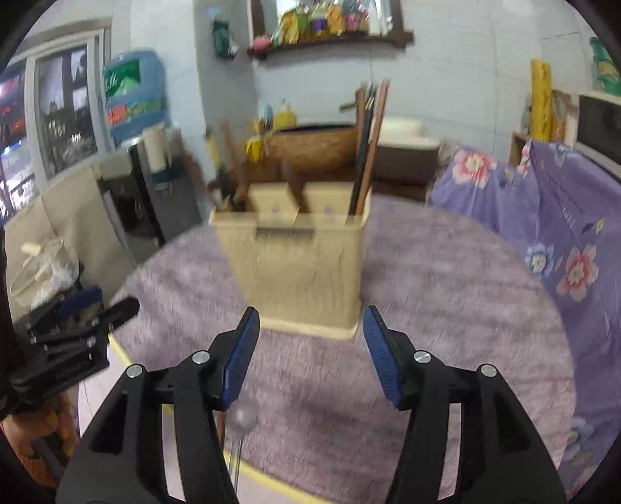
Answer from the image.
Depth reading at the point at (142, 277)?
0.387 meters
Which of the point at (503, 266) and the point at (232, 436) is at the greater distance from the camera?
The point at (503, 266)
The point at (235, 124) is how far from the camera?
0.951 meters
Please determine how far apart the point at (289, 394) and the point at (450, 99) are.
1.170 meters
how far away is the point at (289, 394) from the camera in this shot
0.212 meters
